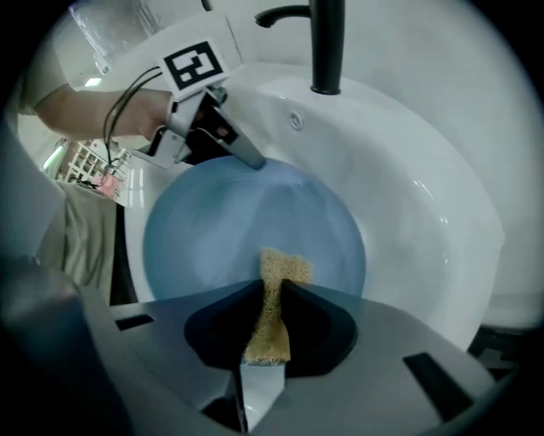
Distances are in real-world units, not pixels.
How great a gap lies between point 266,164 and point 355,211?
0.150 meters

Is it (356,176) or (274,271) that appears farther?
(356,176)

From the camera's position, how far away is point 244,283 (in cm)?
9.3

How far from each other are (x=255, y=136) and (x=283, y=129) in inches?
4.17

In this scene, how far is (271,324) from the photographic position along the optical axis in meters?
0.096

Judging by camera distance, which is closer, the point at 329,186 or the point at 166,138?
the point at 166,138

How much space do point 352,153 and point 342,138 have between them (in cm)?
2.1

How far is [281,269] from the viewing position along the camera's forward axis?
11.2 cm

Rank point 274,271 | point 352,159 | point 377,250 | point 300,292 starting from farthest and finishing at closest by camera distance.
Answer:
point 377,250, point 352,159, point 274,271, point 300,292

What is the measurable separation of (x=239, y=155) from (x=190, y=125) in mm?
70

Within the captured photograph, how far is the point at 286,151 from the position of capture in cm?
23.2

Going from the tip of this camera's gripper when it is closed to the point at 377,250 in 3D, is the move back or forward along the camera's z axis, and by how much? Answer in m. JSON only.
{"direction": "forward", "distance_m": 0.047}

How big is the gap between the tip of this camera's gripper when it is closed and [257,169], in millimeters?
147

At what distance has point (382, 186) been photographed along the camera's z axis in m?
0.113

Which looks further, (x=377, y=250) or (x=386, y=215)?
(x=377, y=250)

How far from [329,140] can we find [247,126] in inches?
9.32

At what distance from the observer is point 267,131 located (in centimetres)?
24.0

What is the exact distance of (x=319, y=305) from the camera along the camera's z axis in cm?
6.2

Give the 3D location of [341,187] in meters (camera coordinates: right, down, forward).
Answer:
(0.098, -0.044, 0.171)

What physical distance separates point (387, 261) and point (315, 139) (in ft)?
0.668

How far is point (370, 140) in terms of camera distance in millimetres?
105

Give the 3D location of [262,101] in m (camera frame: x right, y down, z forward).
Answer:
(-0.021, -0.216, 0.190)

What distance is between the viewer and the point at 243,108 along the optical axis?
0.243 metres

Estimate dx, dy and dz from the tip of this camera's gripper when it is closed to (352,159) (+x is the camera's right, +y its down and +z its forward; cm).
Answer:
(9.9, -12.2, 2.3)

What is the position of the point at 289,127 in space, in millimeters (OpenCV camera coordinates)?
(26, -149, 185)

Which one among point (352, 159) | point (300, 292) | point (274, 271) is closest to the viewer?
point (300, 292)

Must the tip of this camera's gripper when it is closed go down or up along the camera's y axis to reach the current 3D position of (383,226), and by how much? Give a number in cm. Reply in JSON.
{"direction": "up", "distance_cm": 4.2}
